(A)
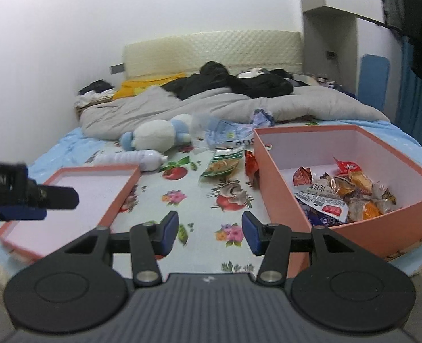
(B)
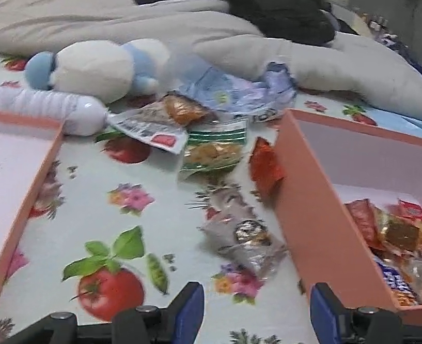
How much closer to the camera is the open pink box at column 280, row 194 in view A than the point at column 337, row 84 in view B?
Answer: 607mm
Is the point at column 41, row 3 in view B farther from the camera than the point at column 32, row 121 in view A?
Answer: no
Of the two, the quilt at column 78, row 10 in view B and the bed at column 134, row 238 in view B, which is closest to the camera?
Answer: the bed
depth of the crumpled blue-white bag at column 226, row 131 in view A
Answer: 721mm
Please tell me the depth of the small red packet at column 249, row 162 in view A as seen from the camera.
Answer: 514mm
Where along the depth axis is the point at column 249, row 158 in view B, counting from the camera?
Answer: 607mm
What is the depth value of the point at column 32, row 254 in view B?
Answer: 379mm
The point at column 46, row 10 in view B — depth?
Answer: 824mm
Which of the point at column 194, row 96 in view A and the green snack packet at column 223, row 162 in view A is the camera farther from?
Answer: the point at column 194, row 96 in view A
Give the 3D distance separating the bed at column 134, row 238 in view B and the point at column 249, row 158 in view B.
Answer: 247mm
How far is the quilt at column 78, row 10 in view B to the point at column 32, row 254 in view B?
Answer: 661mm
